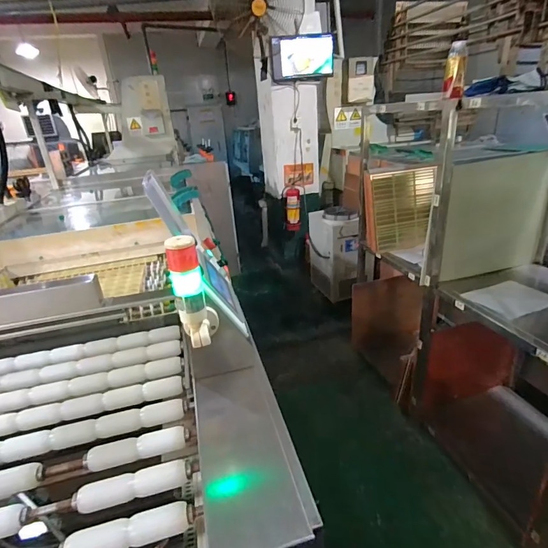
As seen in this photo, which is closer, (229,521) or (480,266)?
(229,521)

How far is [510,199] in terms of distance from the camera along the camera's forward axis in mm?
1551

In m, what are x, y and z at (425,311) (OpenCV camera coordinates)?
(0.677, 0.169, 1.588)

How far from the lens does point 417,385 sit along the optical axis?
1.768 m

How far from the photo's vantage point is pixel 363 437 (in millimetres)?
1798

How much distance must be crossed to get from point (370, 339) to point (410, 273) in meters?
0.784

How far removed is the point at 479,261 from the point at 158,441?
1558 millimetres

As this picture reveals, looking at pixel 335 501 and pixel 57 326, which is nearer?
pixel 57 326

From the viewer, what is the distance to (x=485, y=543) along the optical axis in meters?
1.370

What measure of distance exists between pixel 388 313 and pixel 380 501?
1100 mm

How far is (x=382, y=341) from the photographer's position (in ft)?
7.778

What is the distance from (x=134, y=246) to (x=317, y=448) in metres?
1.329

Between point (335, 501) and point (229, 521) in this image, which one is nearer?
point (229, 521)

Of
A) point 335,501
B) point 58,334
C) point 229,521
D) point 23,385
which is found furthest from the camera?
point 335,501

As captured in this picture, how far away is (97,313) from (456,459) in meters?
1.636

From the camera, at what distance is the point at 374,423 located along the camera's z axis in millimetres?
1830

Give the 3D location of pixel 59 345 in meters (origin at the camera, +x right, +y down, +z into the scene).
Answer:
(-0.642, 0.215, 1.068)

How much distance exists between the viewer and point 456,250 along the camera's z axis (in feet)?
5.385

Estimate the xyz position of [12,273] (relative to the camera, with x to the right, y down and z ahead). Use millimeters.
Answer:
(-1164, -4, 1585)

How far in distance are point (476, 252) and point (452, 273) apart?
14.3 centimetres

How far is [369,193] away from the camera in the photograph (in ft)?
6.266

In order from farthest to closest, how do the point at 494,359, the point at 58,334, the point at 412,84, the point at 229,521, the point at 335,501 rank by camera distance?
the point at 494,359, the point at 412,84, the point at 335,501, the point at 58,334, the point at 229,521

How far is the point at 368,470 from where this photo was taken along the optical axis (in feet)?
5.491
